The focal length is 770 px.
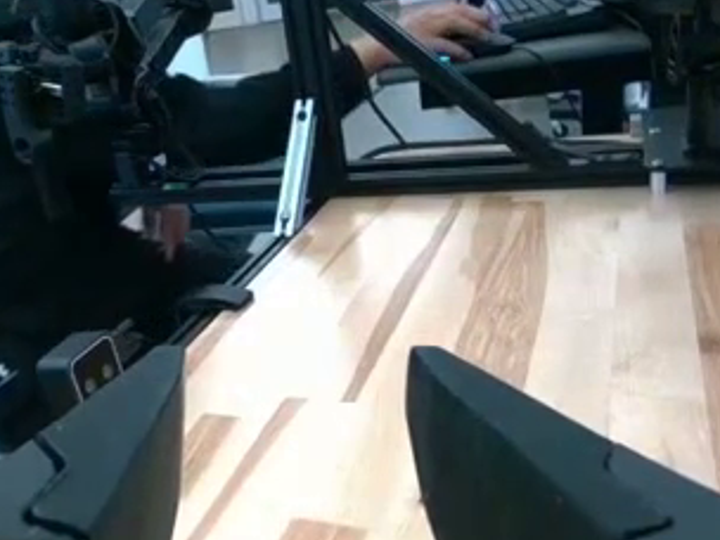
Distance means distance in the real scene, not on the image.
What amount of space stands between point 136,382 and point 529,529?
45 mm

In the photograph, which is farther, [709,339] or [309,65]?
[309,65]

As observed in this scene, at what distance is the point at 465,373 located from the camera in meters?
0.098

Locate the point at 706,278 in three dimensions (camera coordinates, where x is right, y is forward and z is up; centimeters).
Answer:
(22.6, 55.8, -0.5)

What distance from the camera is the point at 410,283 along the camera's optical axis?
60.5 centimetres

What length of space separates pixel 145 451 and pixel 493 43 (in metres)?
1.111

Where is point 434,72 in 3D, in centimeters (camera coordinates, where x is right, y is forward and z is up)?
(6.9, 75.9, 19.0)

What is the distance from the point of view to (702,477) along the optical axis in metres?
0.374

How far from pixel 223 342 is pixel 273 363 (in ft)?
0.172

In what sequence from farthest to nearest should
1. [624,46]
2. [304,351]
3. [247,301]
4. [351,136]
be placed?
[624,46] → [351,136] → [247,301] → [304,351]

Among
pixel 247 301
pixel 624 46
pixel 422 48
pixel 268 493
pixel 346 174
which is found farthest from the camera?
pixel 624 46

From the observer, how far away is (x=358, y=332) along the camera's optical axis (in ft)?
1.766

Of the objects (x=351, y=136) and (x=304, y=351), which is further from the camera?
(x=351, y=136)

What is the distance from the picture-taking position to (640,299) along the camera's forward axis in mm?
539

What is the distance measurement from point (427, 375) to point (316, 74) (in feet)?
2.326

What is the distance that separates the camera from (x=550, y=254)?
622 mm

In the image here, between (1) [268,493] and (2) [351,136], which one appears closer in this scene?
(1) [268,493]

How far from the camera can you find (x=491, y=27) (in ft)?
3.799

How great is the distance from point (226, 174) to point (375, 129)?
185mm

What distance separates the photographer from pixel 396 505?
37.3 cm

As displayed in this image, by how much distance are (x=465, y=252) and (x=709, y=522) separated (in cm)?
58.5

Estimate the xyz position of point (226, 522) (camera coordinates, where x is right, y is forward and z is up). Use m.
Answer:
(-0.065, 0.370, -0.122)

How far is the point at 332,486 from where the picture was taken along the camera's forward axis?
0.389 m
